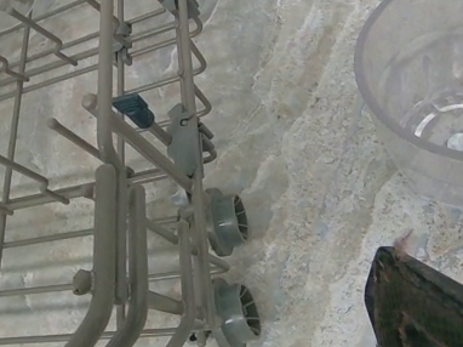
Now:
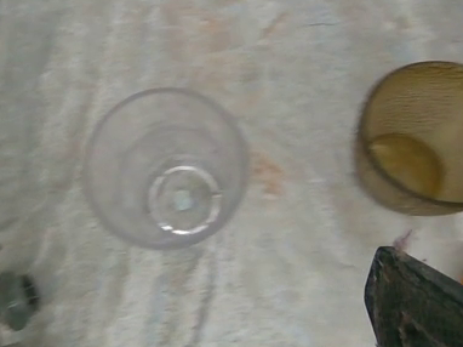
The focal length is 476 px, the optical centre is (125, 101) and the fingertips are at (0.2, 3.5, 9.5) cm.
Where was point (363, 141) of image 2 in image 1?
out of view
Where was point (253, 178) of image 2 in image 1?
out of view
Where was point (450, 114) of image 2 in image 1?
out of view
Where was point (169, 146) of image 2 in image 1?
[448, 76]
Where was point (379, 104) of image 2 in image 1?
out of view
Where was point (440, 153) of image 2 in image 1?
out of view
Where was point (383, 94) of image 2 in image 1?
out of view
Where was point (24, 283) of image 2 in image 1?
[236, 206]
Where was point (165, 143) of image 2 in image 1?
[443, 72]
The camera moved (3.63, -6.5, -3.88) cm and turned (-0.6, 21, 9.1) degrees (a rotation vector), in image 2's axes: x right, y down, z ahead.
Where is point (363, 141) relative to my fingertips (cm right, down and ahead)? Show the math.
Same point in image 1: out of view, so can't triangulate
Estimated depth ≈ 22.8 cm
Right of the camera = (x - centre x) · depth / focal length = (363 - 125) · 22.8 / 476 = 11.4 cm
Down from the camera = (y - centre y) · depth / focal length = (141 - 101) · 22.8 / 476 = 1.9 cm
Offset = (right, down, depth) - fingertips = (11.4, 1.9, 22.8) - (0.2, 3.5, 9.5) = (11.2, -1.6, 13.3) cm
If I closed now, would that point be between the fingertips? no
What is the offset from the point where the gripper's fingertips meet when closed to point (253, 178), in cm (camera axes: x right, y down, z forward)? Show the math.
Same point in image 1: out of view, so can't triangulate
Estimated depth ≈ 31.1 cm
Right of the camera = (x - centre x) · depth / focal length = (253 - 125) · 31.1 / 476 = 8.4 cm
Down from the camera = (y - centre y) · depth / focal length = (178 - 101) · 31.1 / 476 = 5.0 cm
Offset = (right, down, depth) - fingertips = (8.4, 5.0, 31.1) - (0.2, 3.5, 9.5) = (8.2, 1.5, 21.6) cm
If I closed now, would that point be between the fingertips? no
